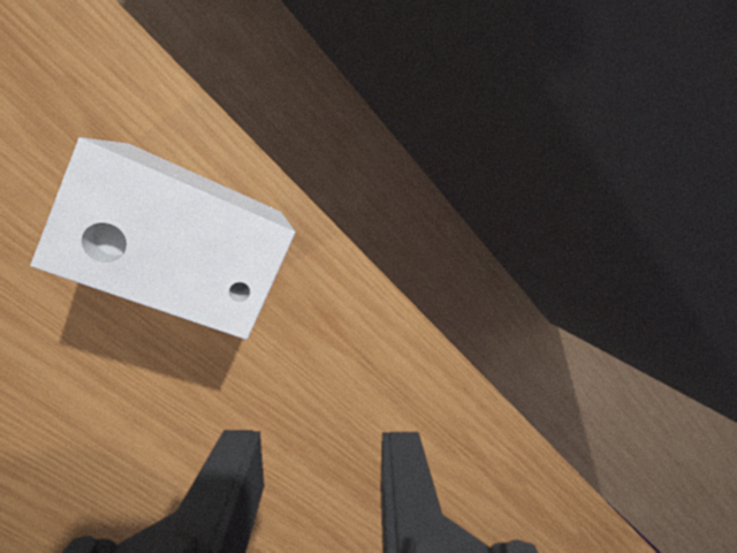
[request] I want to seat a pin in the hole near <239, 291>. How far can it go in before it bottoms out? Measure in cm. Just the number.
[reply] 1.6
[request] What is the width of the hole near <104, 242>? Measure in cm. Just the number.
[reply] 1.5
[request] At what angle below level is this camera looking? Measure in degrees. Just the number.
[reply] 69
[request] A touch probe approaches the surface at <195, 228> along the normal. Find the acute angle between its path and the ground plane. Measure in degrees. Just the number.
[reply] 90
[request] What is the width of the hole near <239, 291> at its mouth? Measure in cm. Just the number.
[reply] 0.9
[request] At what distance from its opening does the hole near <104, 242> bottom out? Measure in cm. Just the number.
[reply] 1.4
